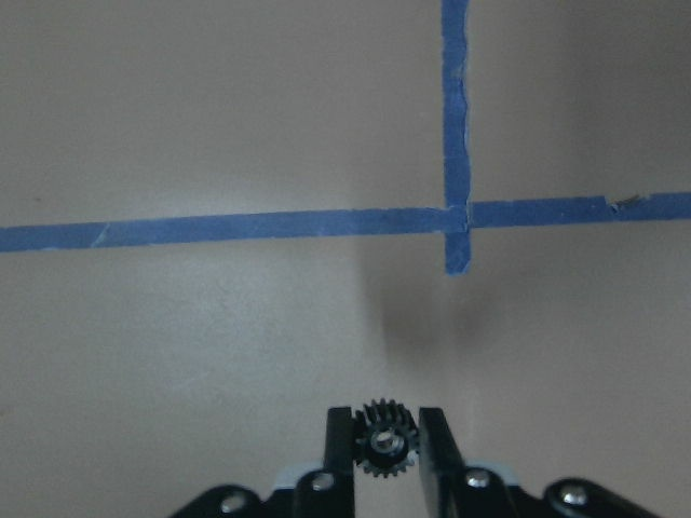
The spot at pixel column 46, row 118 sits 0.194 m from the camera.
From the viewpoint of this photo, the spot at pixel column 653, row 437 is 0.198 m away.
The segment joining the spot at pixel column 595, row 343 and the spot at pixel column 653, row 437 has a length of 0.046 m.
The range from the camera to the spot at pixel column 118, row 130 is 0.193 m.
